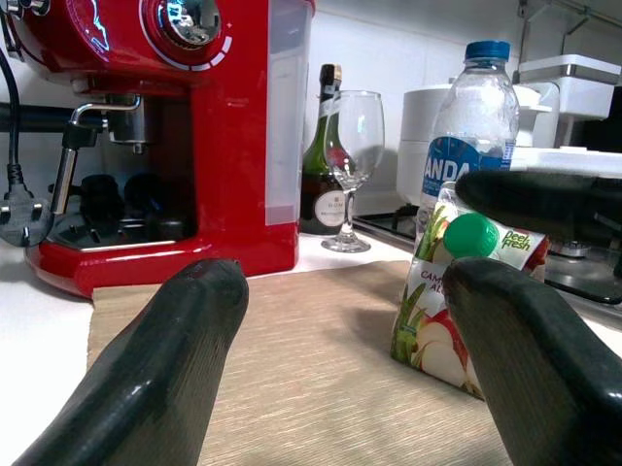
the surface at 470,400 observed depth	217 millimetres
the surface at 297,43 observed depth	372 millimetres
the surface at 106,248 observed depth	331 millimetres
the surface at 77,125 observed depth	307 millimetres
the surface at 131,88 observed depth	324 millimetres
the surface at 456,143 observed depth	279 millimetres
